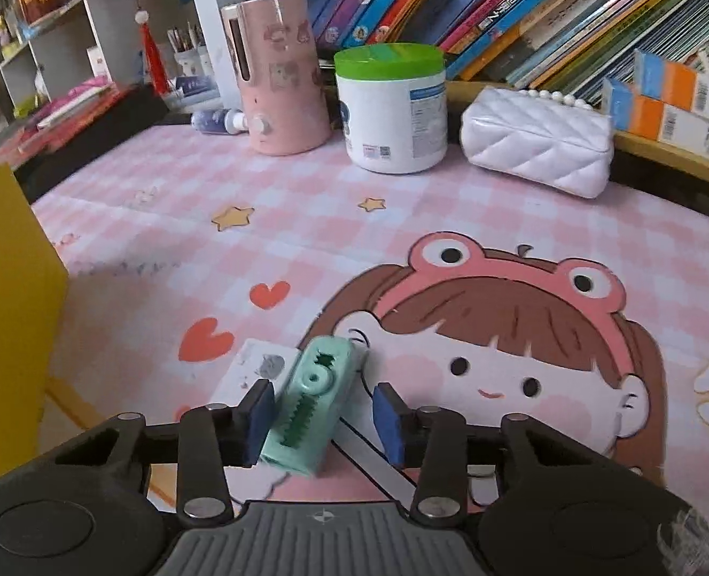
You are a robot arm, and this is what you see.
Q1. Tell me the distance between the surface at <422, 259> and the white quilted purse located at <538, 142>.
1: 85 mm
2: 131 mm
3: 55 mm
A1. 2

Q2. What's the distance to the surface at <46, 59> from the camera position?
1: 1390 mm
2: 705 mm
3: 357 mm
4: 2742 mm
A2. 2

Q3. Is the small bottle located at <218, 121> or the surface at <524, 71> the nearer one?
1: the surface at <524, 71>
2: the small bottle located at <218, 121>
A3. 1

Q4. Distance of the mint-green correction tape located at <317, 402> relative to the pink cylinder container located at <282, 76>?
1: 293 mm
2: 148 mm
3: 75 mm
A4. 1

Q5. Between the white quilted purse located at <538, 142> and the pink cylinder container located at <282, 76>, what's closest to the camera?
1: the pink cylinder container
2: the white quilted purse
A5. 2

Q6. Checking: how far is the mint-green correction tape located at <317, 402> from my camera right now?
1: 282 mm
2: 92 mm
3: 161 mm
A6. 3

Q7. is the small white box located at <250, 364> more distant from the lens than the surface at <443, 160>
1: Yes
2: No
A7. 2

